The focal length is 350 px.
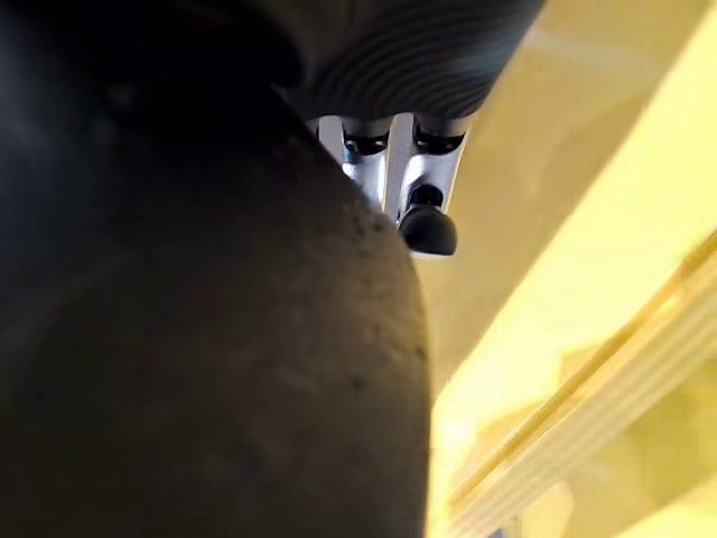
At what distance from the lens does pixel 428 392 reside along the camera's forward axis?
0.055 m

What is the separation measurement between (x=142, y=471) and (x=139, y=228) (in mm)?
22

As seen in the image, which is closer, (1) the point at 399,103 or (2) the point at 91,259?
(2) the point at 91,259

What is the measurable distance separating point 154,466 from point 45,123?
33 mm

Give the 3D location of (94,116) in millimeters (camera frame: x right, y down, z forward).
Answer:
(-25, -17, 36)

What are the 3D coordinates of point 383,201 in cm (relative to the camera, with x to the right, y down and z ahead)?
(1.6, -3.2, 13.1)

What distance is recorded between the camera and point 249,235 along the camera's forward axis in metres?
0.043

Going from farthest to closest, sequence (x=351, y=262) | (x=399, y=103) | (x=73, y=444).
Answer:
1. (x=399, y=103)
2. (x=351, y=262)
3. (x=73, y=444)

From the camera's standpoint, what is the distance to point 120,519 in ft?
0.090

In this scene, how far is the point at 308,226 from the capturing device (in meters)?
0.049

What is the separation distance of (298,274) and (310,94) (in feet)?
0.127

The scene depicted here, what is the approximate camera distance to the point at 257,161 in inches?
1.86

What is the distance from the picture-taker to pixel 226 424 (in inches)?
1.32

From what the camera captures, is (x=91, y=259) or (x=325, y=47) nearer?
(x=91, y=259)

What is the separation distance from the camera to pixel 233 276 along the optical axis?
1.55 inches

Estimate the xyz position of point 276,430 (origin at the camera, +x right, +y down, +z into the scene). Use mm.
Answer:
(-7, 15, 36)

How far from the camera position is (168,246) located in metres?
0.036

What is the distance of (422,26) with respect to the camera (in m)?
0.055

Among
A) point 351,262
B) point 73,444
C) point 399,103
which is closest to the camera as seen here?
point 73,444

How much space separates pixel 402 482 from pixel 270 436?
0.065 feet

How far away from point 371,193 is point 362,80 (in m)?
0.054

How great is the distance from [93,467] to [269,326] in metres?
0.019
